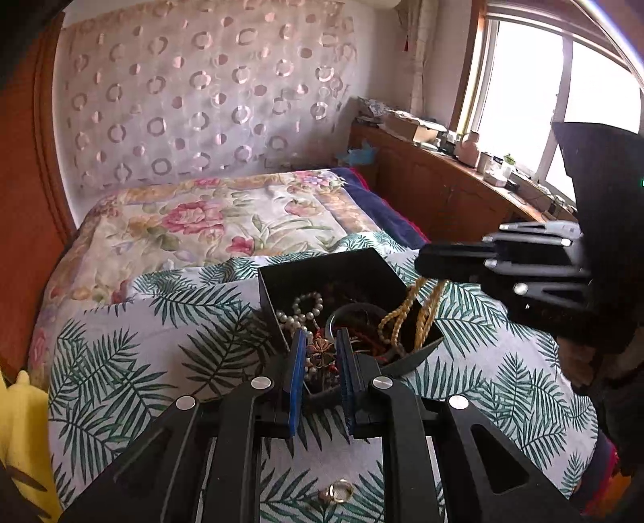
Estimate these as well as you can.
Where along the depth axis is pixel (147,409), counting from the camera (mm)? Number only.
151
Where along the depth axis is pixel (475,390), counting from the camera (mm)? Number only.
206
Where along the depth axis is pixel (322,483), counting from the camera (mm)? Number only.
138
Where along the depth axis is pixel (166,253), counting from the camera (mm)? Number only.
678
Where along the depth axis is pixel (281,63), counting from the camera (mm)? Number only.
1289
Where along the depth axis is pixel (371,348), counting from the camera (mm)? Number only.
220
